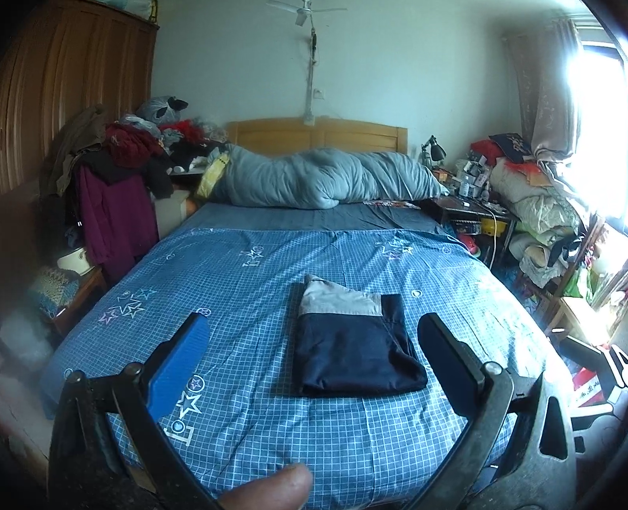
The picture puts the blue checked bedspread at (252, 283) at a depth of 0.73 m.
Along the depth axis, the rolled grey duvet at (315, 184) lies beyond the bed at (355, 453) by 1.00 m.
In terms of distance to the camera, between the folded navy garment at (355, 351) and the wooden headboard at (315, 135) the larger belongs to the wooden headboard.
